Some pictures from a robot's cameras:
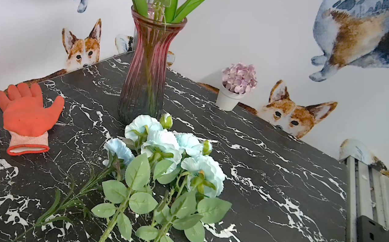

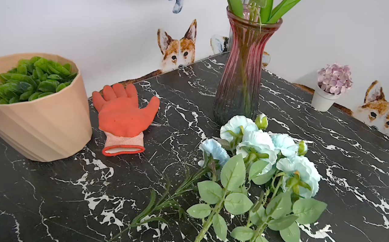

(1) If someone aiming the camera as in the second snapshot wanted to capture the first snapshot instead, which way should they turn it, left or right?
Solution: right
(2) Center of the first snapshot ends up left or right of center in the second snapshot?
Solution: right
